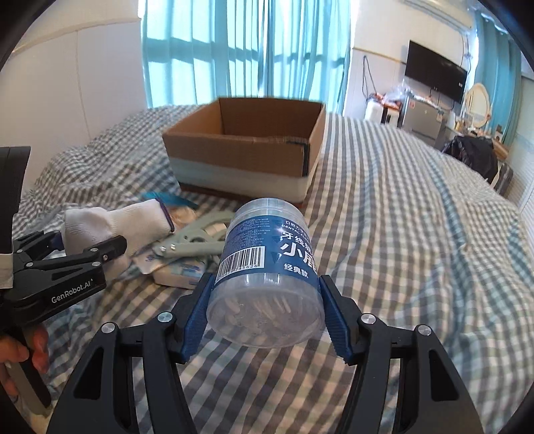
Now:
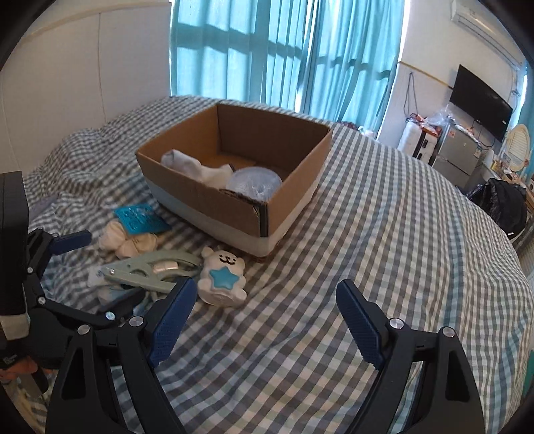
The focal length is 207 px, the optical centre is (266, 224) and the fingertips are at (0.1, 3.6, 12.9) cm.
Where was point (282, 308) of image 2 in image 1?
[332, 236]
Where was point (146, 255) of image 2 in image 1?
[195, 221]
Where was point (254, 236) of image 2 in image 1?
[296, 177]
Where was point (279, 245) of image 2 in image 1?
[307, 195]
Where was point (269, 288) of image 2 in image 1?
[314, 225]
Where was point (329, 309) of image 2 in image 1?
[368, 227]
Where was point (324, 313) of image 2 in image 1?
[366, 231]
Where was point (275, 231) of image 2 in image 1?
[309, 176]
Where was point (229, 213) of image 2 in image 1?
[275, 161]
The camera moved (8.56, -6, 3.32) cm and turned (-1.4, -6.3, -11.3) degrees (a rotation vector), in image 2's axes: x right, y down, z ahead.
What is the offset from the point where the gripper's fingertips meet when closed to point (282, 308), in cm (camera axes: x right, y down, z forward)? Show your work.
Match in image 1: (332, 236)
Lens distortion: small
Without the rotation = (332, 236) rotated by (1.4, 6.3, 11.3) degrees = (354, 247)
Disparity in x = 354 - 282 = 72 px
Pixels from centre = 354 - 266 = 88 px
Depth = (focal length · move right - pixels from centre · move ahead) / disparity = (207 · 8.56 - 88 · 3.32) / 72 = (1771.92 - 292.16) / 72 = 1479.76 / 72 = 20.6 cm
Right of the camera ≈ 1.7 cm
Down from the camera ≈ 9.0 cm
From the fingertips = (right, down, depth) - fingertips = (1.7, 9.0, 20.6) - (0.1, 3.6, 12.9) = (1.6, 5.4, 7.7) cm
If I closed now, would that point be between the fingertips? no
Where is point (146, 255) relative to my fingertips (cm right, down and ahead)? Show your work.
Match in image 1: (195, 221)
Lens distortion: too large to triangulate
Depth by eye ≈ 20.8 cm
Right of the camera ≈ -14.0 cm
Down from the camera ≈ 3.6 cm
From the fingertips = (right, down, depth) - fingertips = (-14.0, 3.6, 20.8) - (0.1, 3.6, 12.9) = (-14.1, 0.0, 7.9) cm
If I closed now, would that point be between the fingertips? no
